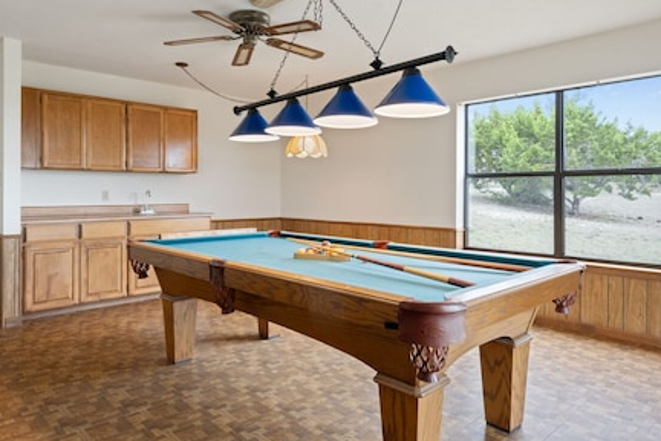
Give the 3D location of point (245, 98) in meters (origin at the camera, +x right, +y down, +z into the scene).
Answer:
(-1.20, -1.71, 6.35)

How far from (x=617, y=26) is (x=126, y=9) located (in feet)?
12.4

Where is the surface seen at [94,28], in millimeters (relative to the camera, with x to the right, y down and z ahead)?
(-1916, -1555, 3563)

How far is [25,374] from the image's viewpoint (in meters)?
3.02

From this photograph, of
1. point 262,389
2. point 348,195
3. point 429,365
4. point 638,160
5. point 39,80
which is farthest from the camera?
point 348,195

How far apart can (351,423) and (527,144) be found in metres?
3.24

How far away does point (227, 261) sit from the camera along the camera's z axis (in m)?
2.46

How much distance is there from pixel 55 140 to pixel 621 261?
209 inches

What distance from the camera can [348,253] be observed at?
2.83m

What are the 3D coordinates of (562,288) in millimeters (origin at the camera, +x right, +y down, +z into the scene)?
(1072, 309, 2244)

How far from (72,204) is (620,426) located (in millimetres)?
5100

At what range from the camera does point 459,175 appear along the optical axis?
4.93 meters

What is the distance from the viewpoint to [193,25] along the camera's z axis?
3494 millimetres

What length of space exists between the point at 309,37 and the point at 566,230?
286 cm

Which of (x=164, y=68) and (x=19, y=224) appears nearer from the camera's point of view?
(x=19, y=224)

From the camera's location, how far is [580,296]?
418 centimetres

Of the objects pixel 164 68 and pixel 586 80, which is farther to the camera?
pixel 164 68

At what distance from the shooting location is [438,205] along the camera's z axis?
507 centimetres

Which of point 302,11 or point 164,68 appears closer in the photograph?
point 302,11

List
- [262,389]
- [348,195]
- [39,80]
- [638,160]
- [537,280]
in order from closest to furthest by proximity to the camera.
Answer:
[537,280], [262,389], [638,160], [39,80], [348,195]

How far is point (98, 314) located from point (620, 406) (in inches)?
167

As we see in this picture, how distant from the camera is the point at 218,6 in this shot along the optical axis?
3117mm

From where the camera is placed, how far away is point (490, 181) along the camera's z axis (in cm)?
483
